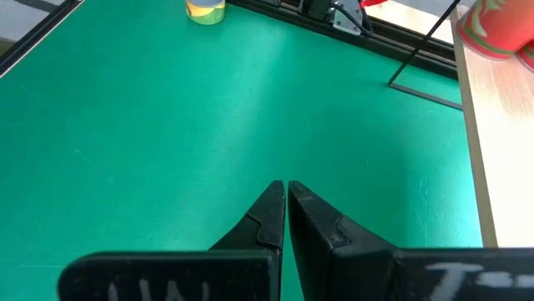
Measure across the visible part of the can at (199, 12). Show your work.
True size ≈ 5.9 cm
Edges: (186, 12), (224, 12)
Apparent size = 224 − 186 = 38 px
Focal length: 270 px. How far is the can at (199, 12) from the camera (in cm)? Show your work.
Depth = focal length × true size ÷ apparent size = 270 × 5.9 ÷ 38 = 41.9 cm
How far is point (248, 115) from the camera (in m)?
0.375
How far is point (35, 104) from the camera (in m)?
0.328
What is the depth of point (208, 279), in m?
0.035
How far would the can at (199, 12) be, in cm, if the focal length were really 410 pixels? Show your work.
Depth = focal length × true size ÷ apparent size = 410 × 5.9 ÷ 38 = 63.7 cm
